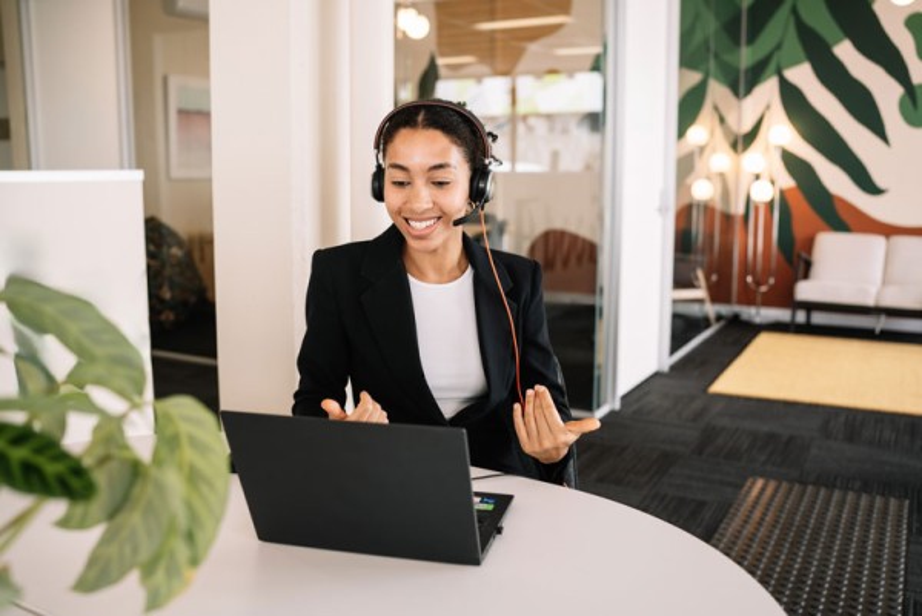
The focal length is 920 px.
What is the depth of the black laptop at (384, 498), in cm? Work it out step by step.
Opposite edges: (239, 479), (512, 500)
Physical span ≈ 34.9 cm
Span in pixels = √((512 − 239)² + (500 − 479)²) = 274 px
Depth = focal length × physical span / span in pixels = 920 × 34.9 / 274 = 117.2 cm
